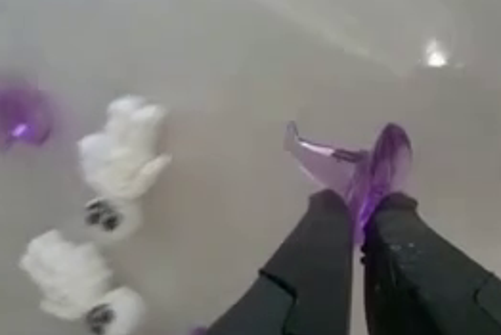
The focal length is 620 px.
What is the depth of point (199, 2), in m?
0.14
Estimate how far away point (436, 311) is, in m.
0.07
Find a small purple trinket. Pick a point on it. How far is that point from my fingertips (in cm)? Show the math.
Where the fingertips would meet: pixel (368, 233), depth ≈ 10.9 cm
Small purple trinket: pixel (18, 106), depth ≈ 16.6 cm
Forward = object depth - fingertip depth = 16.6 - 10.9 = 5.7 cm
Right of the fingertips ≈ -8.8 cm
Down from the fingertips ≈ -2.4 cm
Total distance = √(forward² + right² + down²) = √(5.7² + (-8.8)² + (-2.4)²) = 10.8 cm
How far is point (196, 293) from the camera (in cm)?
15.8
